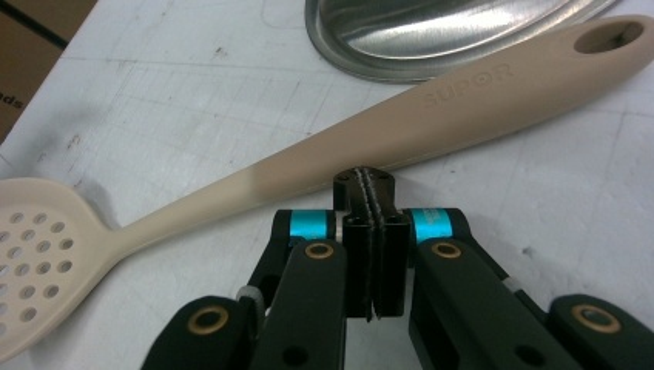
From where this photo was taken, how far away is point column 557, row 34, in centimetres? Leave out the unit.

8.9

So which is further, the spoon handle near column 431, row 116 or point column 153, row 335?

point column 153, row 335

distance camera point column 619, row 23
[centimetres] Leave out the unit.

8.3

